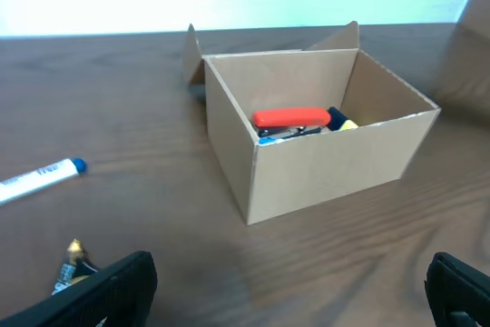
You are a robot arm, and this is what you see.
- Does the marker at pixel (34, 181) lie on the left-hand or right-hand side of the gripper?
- left
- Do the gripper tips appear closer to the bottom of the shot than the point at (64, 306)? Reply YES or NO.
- NO
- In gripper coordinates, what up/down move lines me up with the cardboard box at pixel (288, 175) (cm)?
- down 4.3 centimeters
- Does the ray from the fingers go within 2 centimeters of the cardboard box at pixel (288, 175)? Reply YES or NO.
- NO
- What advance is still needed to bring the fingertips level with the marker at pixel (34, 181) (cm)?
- 15.3 centimeters
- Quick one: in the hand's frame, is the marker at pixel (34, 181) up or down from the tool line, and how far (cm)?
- down 5.5 centimeters
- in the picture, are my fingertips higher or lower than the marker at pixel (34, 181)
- lower
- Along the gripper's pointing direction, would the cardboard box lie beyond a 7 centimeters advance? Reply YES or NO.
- YES
